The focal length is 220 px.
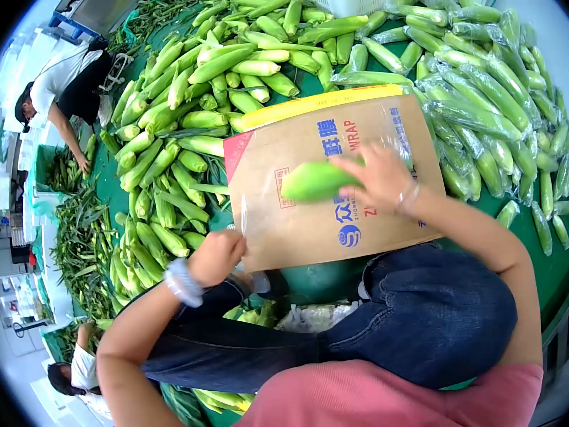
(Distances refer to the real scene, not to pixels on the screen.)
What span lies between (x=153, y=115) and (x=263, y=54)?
39.4 cm

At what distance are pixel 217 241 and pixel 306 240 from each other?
0.172 m

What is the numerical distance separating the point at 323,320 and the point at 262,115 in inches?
21.37

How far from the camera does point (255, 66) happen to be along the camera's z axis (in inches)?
22.03

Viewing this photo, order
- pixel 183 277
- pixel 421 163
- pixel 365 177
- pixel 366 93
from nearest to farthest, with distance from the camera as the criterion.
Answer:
pixel 183 277, pixel 365 177, pixel 421 163, pixel 366 93

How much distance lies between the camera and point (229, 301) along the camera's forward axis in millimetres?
498

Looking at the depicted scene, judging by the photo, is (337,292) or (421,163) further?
(337,292)

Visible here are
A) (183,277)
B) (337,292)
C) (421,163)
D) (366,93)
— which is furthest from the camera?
(337,292)

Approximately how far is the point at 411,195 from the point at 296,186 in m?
0.185

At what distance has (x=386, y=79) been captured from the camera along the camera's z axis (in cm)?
47.3

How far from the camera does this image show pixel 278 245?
0.415m

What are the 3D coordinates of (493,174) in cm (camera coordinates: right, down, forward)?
(54.5, -10.4, 36.8)

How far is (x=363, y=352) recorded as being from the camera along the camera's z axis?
233mm

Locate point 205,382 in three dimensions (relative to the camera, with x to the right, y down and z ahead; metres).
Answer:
(-0.153, 0.313, 0.298)

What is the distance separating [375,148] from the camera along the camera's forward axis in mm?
320

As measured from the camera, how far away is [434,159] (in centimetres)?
33.4

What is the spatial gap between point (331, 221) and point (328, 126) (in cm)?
18.3

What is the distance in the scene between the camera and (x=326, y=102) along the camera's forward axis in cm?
46.2

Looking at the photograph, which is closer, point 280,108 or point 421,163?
point 421,163

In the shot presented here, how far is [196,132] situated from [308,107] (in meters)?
0.405

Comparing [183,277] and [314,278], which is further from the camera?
[314,278]

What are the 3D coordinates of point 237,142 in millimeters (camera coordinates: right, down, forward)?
(-102, -152, 445)

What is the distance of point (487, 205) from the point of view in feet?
1.455
